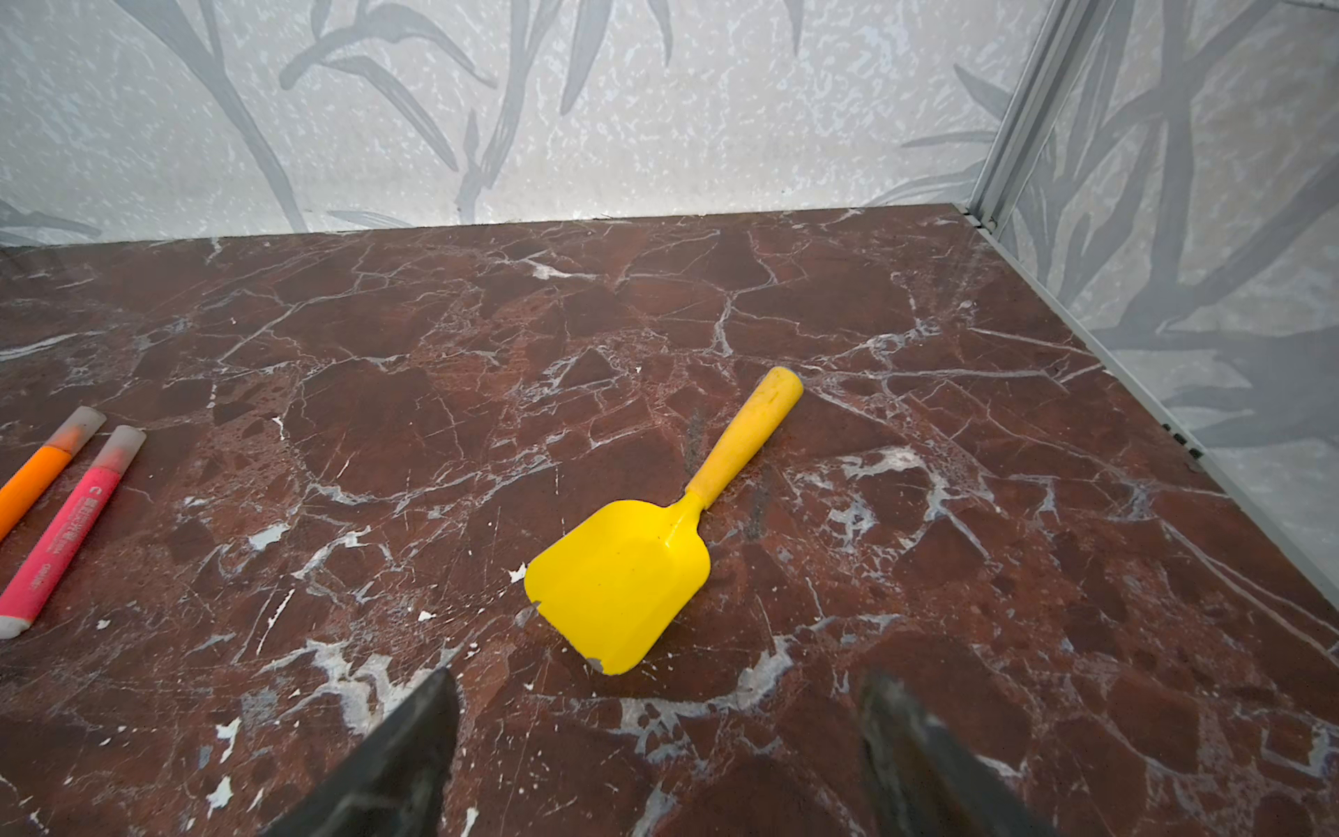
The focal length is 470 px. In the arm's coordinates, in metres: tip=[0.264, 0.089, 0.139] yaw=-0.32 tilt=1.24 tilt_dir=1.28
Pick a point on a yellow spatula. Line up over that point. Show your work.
Yellow spatula: pixel (616, 579)
Where the gripper would land: (671, 804)
Error right in the picture ≈ -0.025 m
Error up in the picture ≈ 0.084 m
Picture right, in the arm's axes = (cos(yaw), sin(yaw)) = (cos(-0.32), sin(-0.32)) = (0.949, -0.315)
Picture up, in the arm's axes = (-sin(yaw), cos(yaw)) = (0.315, 0.949)
Move = error right · picture right + error up · picture up = -0.025 · (0.949, -0.315) + 0.084 · (0.315, 0.949) = (0.003, 0.088) m
Target = tip + move = (0.264, 0.089) + (0.003, 0.088) = (0.267, 0.177) m
Distance to move = √(0.003² + 0.088²) = 0.088 m
Lined up already (within 0.02 m)? 0.088 ≥ 0.02, so no
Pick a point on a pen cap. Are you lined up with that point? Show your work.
Pen cap: pixel (118, 451)
Where the gripper would land: (671, 804)
Error right in the picture ≈ -0.359 m
Error up in the picture ≈ 0.178 m
Picture right, in the arm's axes = (cos(yaw), sin(yaw)) = (cos(-0.32), sin(-0.32)) = (0.949, -0.315)
Picture up, in the arm's axes = (-sin(yaw), cos(yaw)) = (0.315, 0.949)
Move = error right · picture right + error up · picture up = -0.359 · (0.949, -0.315) + 0.178 · (0.315, 0.949) = (-0.285, 0.282) m
Target = tip + move = (0.264, 0.089) + (-0.285, 0.282) = (-0.021, 0.371) m
Distance to move = √((-0.285)² + 0.282²) = 0.401 m
Lined up (within 0.02 m)? 0.401 ≥ 0.02, so no
